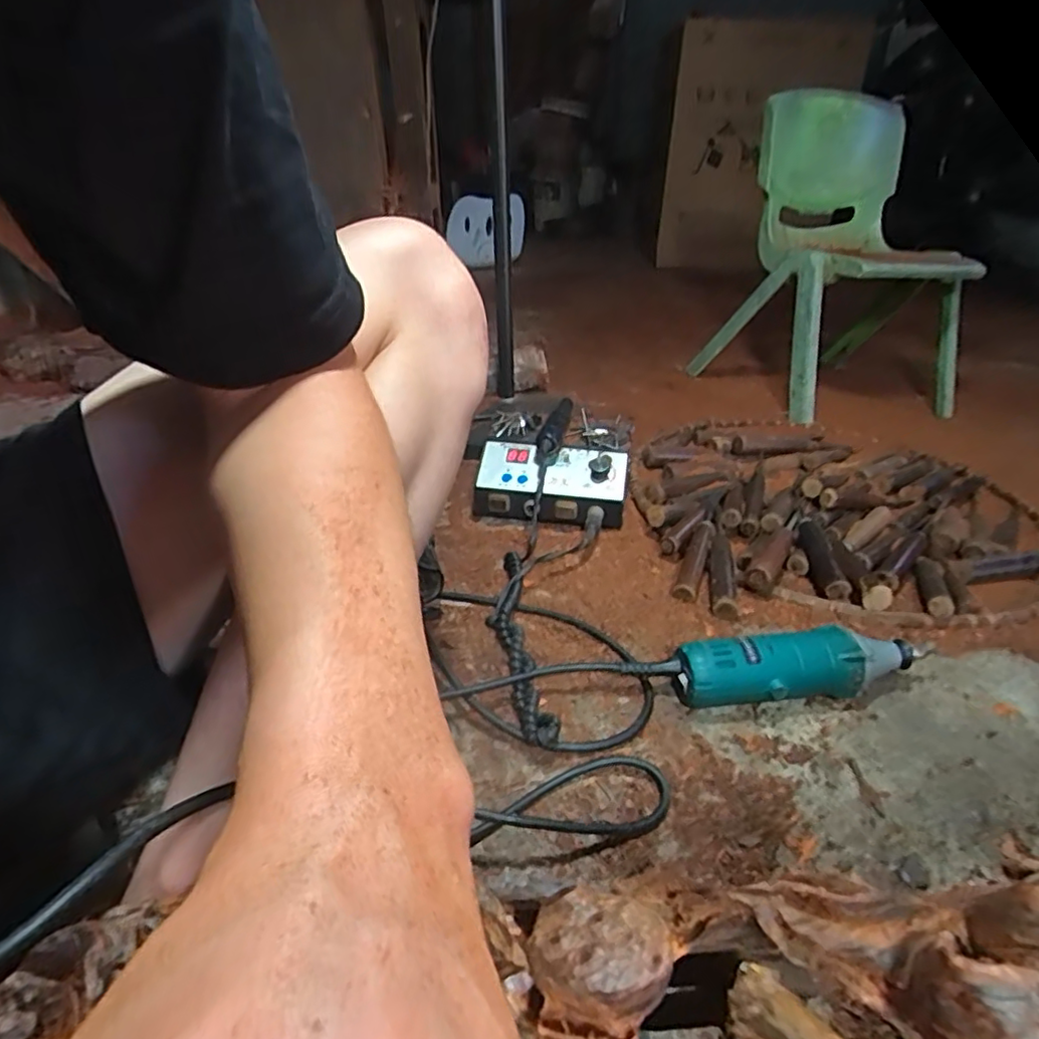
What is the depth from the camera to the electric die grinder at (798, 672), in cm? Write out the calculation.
Edge pixels: (678, 673), (924, 655)
Real span parallel to the image plane ≈ 20.2 cm
Span in pixels = √((924 − 678)² + (673 − 655)²) = 247 px
Focal length ≈ 630 px
Distance = focal length × real span ÷ span in pixels = 630 × 20.2 ÷ 247 = 51.5 cm
